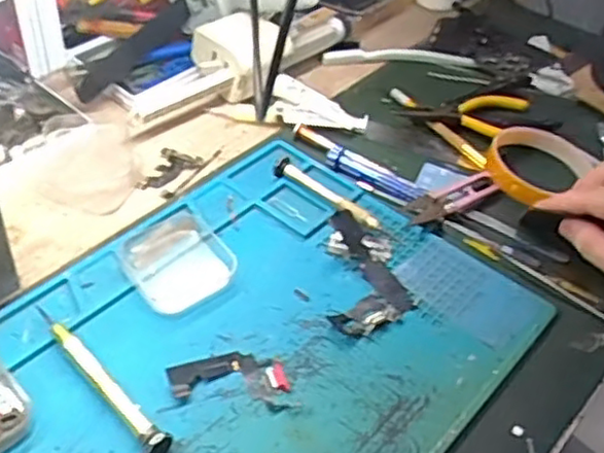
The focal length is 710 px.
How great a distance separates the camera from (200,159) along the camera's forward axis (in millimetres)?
553

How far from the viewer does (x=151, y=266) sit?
46.1cm

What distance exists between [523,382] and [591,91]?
1.050ft

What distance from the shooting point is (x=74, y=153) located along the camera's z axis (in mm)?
535

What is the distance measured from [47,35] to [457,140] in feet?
1.170

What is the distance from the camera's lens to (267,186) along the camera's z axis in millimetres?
522

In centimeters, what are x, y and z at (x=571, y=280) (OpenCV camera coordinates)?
(17.8, 3.6, 47.7)

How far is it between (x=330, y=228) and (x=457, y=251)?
90 millimetres

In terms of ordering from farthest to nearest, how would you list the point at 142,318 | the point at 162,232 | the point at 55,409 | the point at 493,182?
the point at 493,182, the point at 162,232, the point at 142,318, the point at 55,409

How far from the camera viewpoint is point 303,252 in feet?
1.591

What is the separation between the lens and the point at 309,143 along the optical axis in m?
0.569

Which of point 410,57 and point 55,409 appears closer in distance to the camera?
point 55,409

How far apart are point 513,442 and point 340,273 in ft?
0.486

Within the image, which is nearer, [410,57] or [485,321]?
[485,321]

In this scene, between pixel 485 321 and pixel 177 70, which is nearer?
pixel 485 321

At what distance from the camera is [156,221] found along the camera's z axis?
19.16 inches

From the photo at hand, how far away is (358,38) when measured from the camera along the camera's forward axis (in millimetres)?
670

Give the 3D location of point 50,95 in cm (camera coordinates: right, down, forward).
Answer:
(-21.0, -11.0, 58.3)

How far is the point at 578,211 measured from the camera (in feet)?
1.581

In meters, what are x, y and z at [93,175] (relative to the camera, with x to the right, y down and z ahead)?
(-0.156, -0.038, 0.523)

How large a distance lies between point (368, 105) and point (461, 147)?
8.7cm

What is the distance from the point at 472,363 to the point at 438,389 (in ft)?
0.099

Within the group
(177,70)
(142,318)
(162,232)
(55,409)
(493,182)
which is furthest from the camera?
(177,70)
